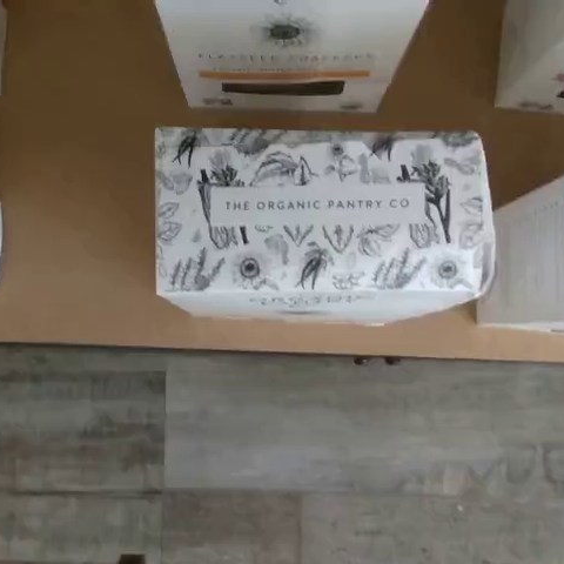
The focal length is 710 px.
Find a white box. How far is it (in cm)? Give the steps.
Pixel: (323, 55)
Edges: (173, 55), (402, 55)
Span in pixels = 402 - 173 = 229 px
True span ~ 11.8 cm
Depth = focal length * true span / span in pixels = 710 * 11.8 / 229 = 36.6 cm
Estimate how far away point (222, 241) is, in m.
0.26
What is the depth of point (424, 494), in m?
0.49
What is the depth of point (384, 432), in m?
0.50
